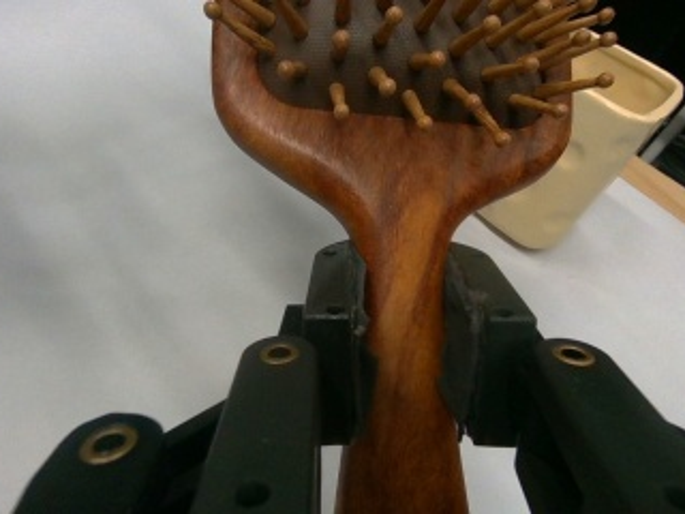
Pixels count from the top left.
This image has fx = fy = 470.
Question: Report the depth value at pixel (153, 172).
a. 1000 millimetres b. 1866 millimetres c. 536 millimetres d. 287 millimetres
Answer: d

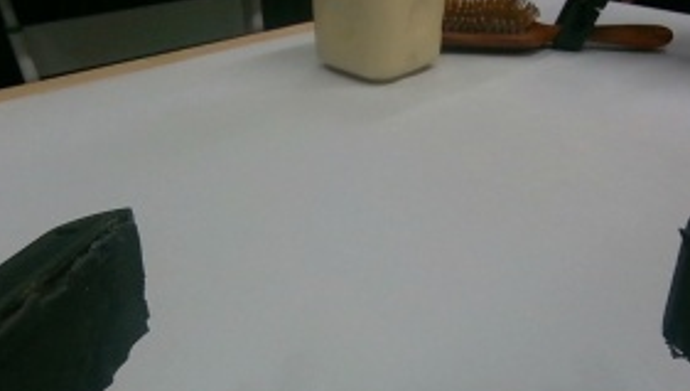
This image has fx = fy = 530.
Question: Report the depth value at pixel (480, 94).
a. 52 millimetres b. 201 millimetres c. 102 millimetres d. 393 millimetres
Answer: d

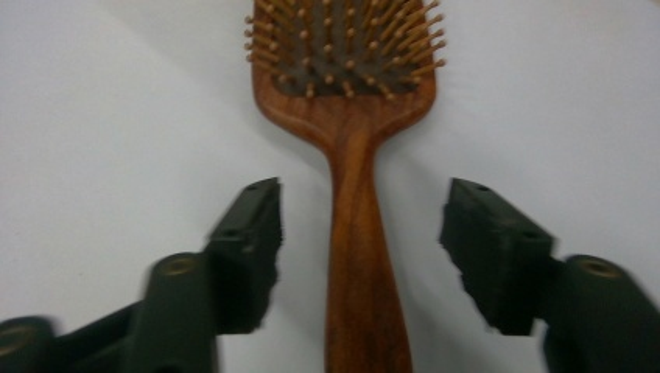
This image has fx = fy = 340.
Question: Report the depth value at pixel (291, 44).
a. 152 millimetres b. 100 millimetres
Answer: a

